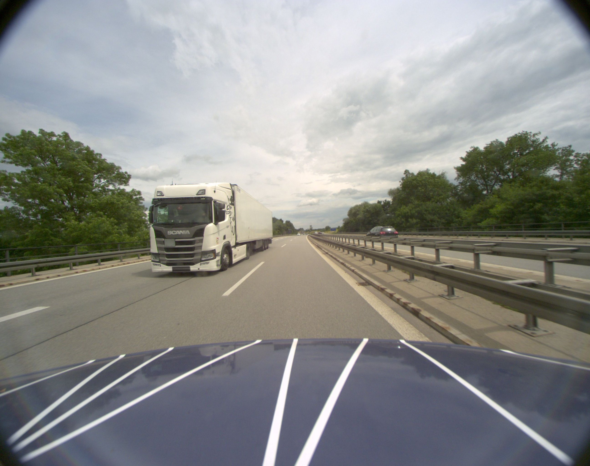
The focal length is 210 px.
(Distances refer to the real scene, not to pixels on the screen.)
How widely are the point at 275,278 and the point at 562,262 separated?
6.65 m

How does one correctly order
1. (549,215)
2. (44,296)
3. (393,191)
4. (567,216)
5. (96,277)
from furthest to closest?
(393,191) > (549,215) > (567,216) > (96,277) > (44,296)

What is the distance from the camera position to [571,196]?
20173mm

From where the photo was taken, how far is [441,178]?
5532 cm

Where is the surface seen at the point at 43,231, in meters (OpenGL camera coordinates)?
(-24.15, 0.40, -19.82)

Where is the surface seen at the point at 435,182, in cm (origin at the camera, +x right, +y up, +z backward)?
(3585, 1350, -5326)

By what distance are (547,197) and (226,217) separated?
32.7m

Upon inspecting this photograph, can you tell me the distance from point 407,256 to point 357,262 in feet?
6.57

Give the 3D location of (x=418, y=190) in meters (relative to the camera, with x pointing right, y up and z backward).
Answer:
(37.92, 13.88, -64.04)

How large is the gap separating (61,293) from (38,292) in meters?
1.01

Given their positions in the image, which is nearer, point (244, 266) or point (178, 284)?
point (178, 284)

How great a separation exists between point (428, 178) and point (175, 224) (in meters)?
61.7

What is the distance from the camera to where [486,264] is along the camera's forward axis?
630 cm

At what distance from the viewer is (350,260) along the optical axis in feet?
32.8

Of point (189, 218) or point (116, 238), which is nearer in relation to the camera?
point (189, 218)

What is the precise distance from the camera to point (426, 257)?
7.97m

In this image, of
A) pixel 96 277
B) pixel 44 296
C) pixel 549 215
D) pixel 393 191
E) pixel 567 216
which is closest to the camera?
pixel 44 296

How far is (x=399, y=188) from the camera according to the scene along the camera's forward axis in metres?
62.1

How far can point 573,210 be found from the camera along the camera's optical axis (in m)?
18.9

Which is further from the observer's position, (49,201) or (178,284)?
(49,201)

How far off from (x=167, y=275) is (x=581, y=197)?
3349 cm

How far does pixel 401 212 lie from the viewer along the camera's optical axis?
51197 millimetres

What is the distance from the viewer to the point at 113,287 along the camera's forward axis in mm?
6847
